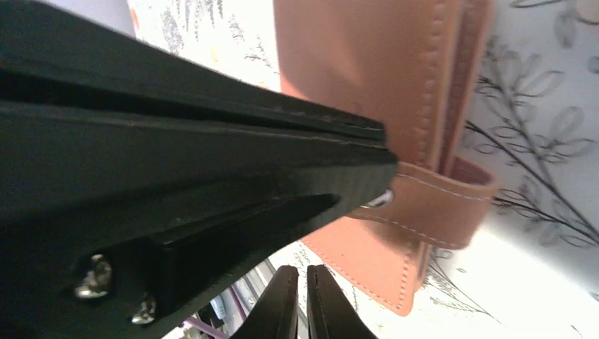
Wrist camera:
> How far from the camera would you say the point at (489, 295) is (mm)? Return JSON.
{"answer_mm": 94}
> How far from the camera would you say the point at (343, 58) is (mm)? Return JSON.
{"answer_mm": 85}
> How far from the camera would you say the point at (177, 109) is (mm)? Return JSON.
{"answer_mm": 52}
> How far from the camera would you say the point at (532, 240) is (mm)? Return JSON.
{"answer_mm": 78}
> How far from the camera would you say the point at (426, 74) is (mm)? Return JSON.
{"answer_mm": 66}
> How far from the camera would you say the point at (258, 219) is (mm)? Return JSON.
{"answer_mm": 76}
